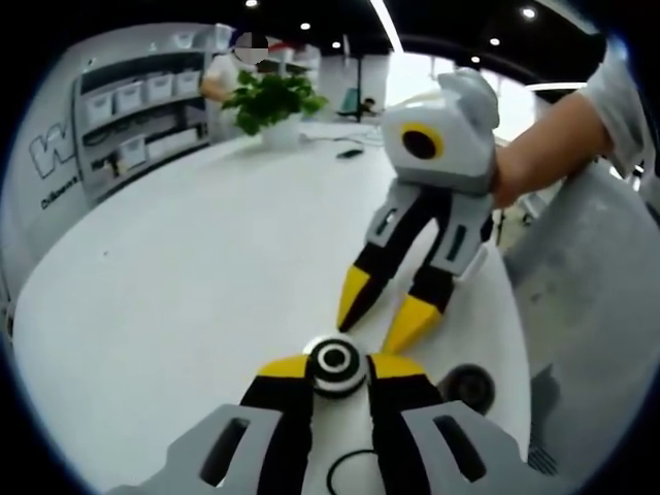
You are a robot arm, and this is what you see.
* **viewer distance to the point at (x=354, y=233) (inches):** 10.4
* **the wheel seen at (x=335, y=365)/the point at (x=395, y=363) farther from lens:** wheel seen at (x=335, y=365)
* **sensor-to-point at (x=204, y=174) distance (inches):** 19.6
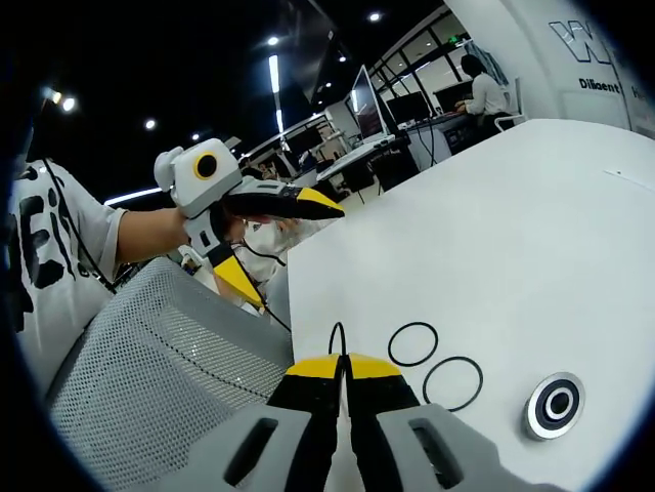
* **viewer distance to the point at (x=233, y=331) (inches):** 8.4
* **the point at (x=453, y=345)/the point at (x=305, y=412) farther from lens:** point at (x=453, y=345)
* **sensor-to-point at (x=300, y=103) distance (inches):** 144.3
